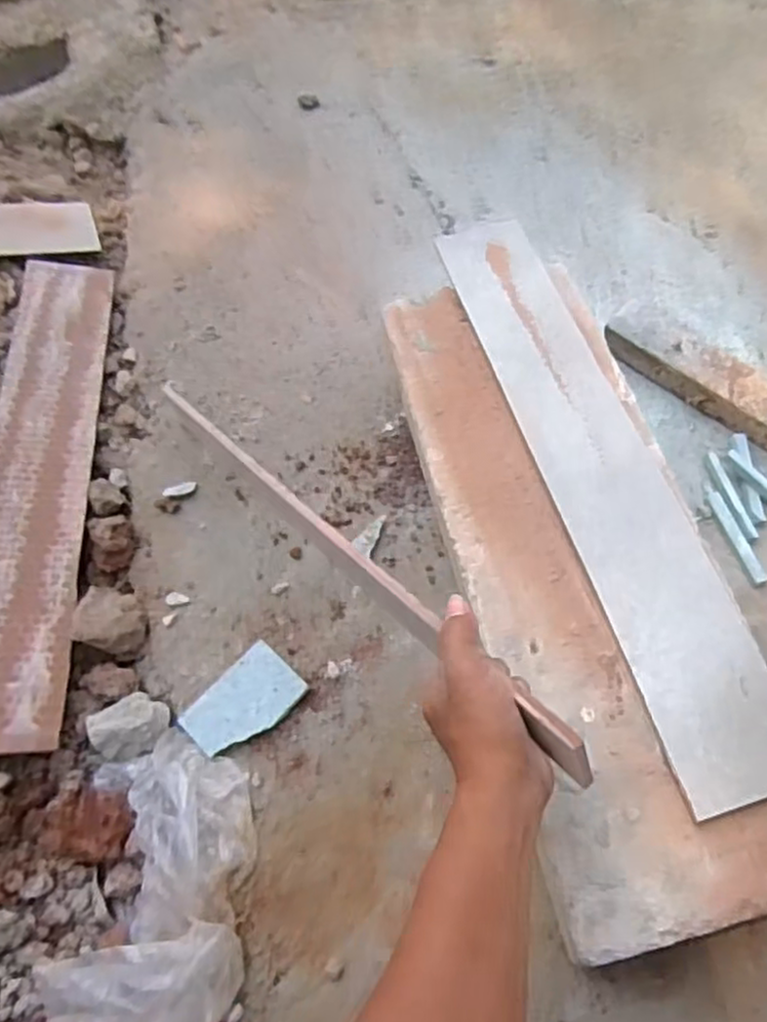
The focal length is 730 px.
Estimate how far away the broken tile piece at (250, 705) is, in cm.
65.5
